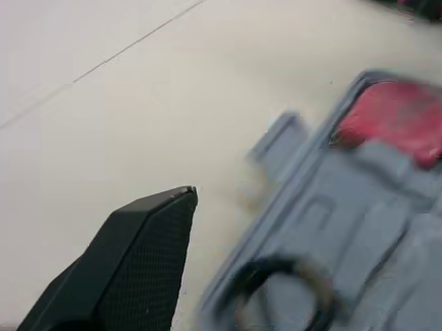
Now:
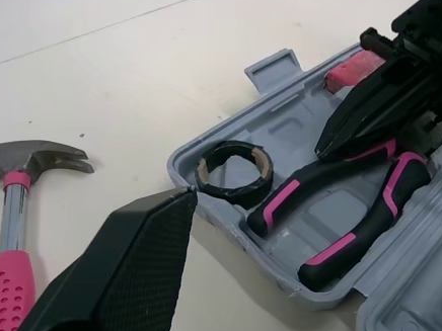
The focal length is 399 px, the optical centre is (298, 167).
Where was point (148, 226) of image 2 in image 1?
on the gripper
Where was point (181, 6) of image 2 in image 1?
[119, 63]
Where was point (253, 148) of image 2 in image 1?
[296, 261]
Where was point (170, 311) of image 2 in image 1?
on the gripper
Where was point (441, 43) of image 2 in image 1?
moved
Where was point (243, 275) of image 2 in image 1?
out of view
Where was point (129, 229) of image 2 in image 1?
on the gripper
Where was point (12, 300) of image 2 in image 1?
out of view
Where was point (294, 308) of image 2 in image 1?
out of view
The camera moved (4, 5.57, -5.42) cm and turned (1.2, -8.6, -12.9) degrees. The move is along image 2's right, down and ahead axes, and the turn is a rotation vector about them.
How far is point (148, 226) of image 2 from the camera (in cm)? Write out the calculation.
In image 1: it moves with the camera, so can't triangulate
Depth ~ 7.2 cm
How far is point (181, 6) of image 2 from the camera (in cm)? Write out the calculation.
In image 1: (119, 63)
Lens distortion: small
Corrected for the turn = (119, 63) rotated by (-1.2, 8.6, 12.9) degrees = (212, 48)
Disparity in y = 48 - 6 = 42 px
Pixels from centre = 48 - 167 = -119 px
Depth = (focal length * move down - pixels from centre * move ahead) / disparity = (399 * 5.57 - (-119) * (-5.42)) / 42 = (2222.43 - 644.98) / 42 = 1577.45 / 42 = 37.6 cm
